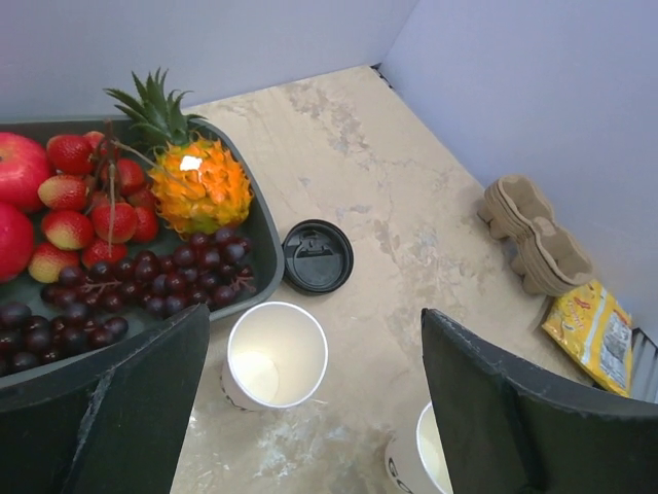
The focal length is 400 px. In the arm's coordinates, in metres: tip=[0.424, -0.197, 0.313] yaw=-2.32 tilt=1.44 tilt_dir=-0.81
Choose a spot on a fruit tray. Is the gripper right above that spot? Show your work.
Fruit tray: at (265, 242)
Where the gripper would land: (207, 437)
Error right in the image ~ 0.026 m
Error up in the image ~ 0.196 m
Image right, in the arm's axes = (cos(yaw), sin(yaw)) = (cos(-2.32), sin(-2.32)) = (-0.681, -0.732)
Image up, in the arm's axes = (-sin(yaw), cos(yaw)) = (0.732, -0.681)
Move = error right * image right + error up * image up = 0.026 * (-0.681, -0.732) + 0.196 * (0.732, -0.681) = (0.126, -0.153) m
New position = tip + move = (0.424, -0.197) + (0.126, -0.153) = (0.550, -0.350) m
Length of the move = sqrt(0.126**2 + (-0.153)**2) = 0.198 m
Lined up (within 0.02 m)? 0.198 >= 0.02, so no
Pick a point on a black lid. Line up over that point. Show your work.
Black lid: at (317, 256)
Where the gripper would land: (207, 437)
Error right in the image ~ 0.100 m
Error up in the image ~ 0.213 m
Image right, in the arm's axes = (cos(yaw), sin(yaw)) = (cos(-2.32), sin(-2.32)) = (-0.681, -0.732)
Image up, in the arm's axes = (-sin(yaw), cos(yaw)) = (0.732, -0.681)
Move = error right * image right + error up * image up = 0.100 * (-0.681, -0.732) + 0.213 * (0.732, -0.681) = (0.088, -0.218) m
New position = tip + move = (0.424, -0.197) + (0.088, -0.218) = (0.512, -0.415) m
Length of the move = sqrt(0.088**2 + (-0.218)**2) = 0.235 m
Lined up before moving (within 0.02 m)? 0.235 >= 0.02, so no
